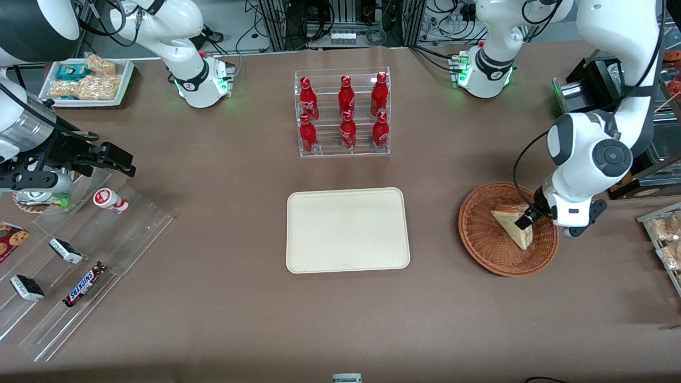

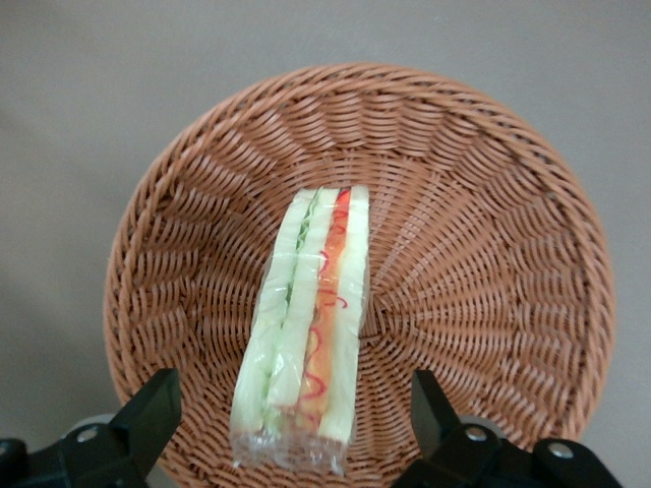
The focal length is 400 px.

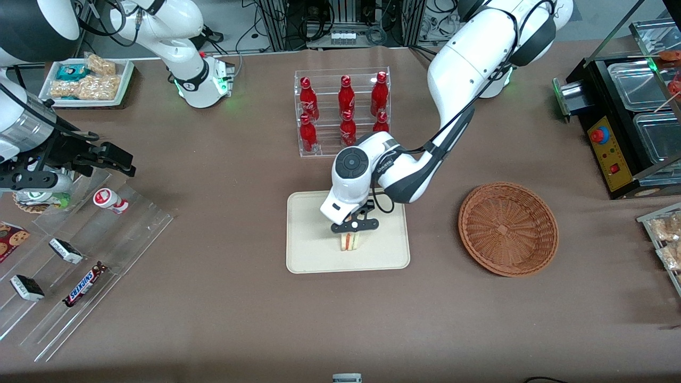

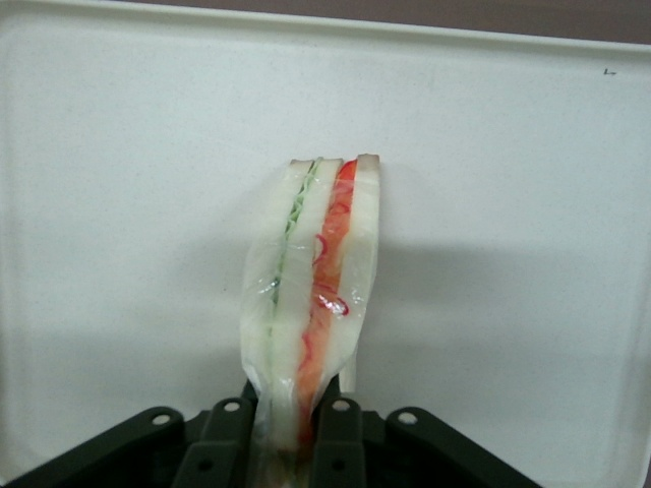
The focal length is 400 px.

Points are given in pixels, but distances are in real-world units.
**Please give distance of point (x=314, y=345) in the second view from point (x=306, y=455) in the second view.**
Around 4.3 cm.

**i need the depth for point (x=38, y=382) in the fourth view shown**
22.4 cm, roughly.

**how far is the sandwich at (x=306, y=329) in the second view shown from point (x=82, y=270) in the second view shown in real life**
It comes to 20.1 cm.

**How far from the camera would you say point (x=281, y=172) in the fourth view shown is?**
Somewhere near 20.8 cm.

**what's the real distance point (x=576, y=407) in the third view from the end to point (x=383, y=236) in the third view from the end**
About 14.9 cm.

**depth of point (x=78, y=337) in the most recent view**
About 22.0 cm from the camera.

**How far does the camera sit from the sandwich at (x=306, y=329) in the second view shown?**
Roughly 17.4 cm.

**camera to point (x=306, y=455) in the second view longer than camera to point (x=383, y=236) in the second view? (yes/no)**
no

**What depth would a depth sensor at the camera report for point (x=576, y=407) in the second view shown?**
22.4 cm or so.

